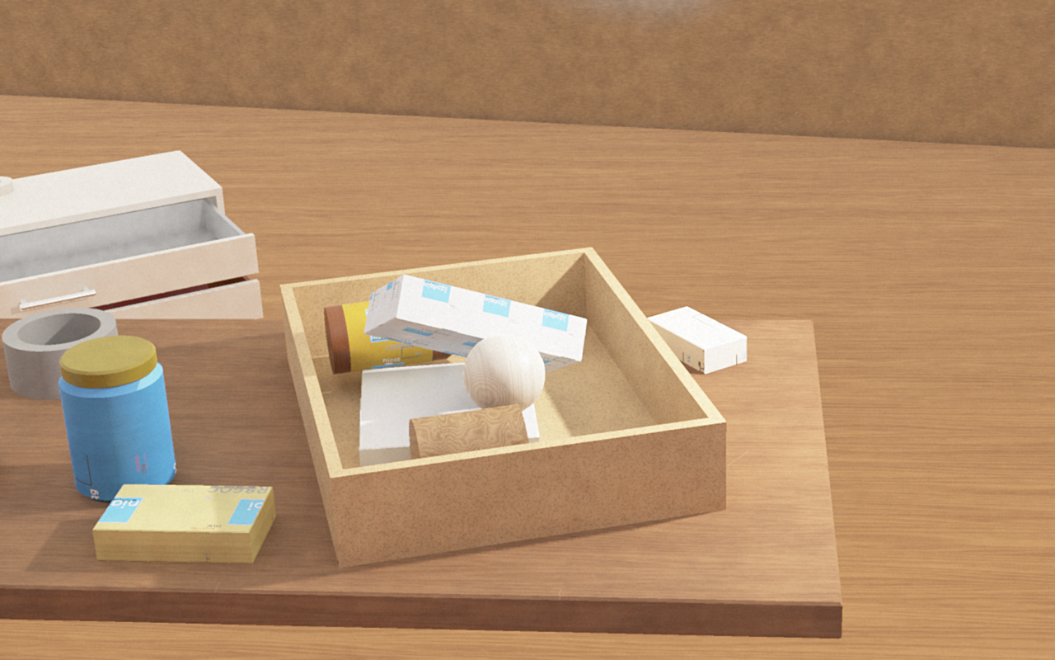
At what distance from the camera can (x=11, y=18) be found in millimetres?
5664

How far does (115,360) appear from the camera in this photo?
4.475 feet

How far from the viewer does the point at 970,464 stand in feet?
10.149

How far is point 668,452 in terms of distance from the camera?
1310 millimetres

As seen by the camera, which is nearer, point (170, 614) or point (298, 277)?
point (170, 614)

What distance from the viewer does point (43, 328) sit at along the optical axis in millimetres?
1643

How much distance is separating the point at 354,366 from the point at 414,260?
2638mm

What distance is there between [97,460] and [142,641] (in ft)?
4.547

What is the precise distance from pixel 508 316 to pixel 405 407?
124 millimetres

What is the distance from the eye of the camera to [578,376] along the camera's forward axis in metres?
1.571

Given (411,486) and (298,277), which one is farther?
(298,277)

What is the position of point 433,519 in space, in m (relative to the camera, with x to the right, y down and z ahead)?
(-0.069, 0.140, 1.287)

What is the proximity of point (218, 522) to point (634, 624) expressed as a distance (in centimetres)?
32.0

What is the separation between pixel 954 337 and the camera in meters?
3.614

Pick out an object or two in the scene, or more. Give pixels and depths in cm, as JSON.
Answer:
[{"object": "box", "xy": [185, 524], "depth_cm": 129.9}, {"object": "jar", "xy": [115, 416], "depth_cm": 135.7}]

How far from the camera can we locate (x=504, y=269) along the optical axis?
1649mm

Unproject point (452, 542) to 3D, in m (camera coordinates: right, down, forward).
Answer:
(-0.056, 0.158, 1.297)

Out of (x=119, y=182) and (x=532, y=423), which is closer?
(x=532, y=423)
